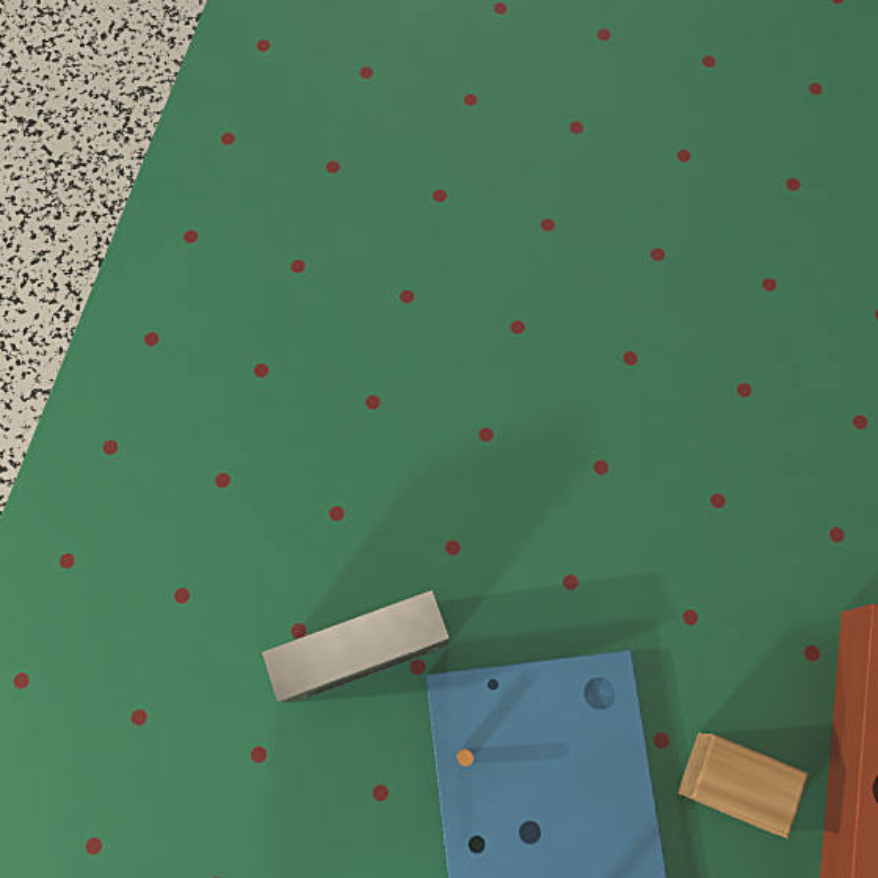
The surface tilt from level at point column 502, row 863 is 0°.
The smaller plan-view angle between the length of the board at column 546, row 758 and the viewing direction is 6°.
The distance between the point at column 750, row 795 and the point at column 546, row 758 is 3 in.
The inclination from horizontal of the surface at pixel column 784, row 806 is 0°.
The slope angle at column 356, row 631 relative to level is 0°.
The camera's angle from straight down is 14°.
